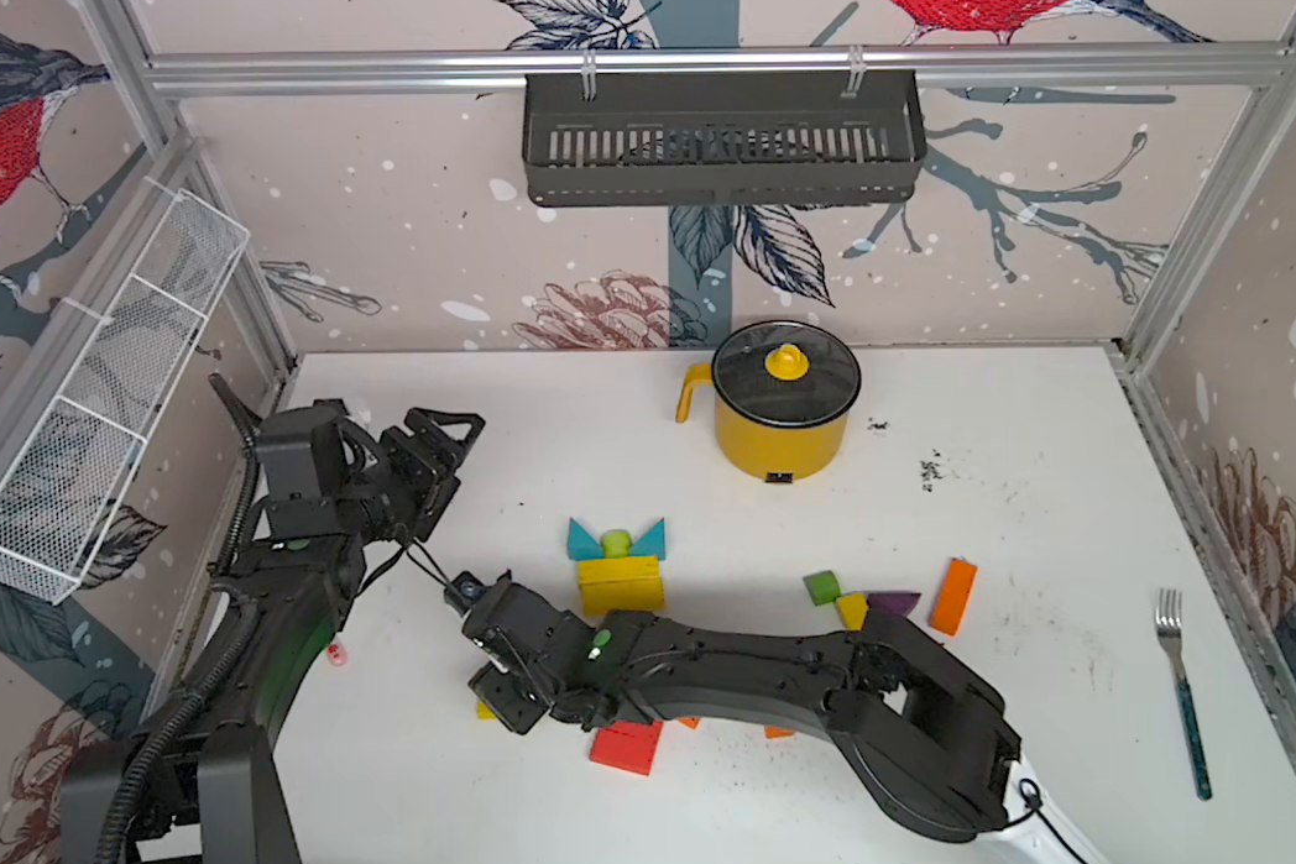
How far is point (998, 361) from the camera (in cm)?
123.1
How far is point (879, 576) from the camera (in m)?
1.001
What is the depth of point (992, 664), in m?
0.957
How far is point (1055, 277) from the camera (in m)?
1.191
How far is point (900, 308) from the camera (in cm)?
121.9
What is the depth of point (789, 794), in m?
0.859
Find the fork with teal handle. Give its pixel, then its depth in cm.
(1169, 602), 96.2 cm
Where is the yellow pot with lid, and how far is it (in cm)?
(787, 389), 110.1 cm
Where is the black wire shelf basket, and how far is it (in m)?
(660, 137), 1.075 m
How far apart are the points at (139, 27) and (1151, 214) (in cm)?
115.5
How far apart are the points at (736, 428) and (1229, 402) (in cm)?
61.5
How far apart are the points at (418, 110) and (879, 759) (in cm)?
83.8
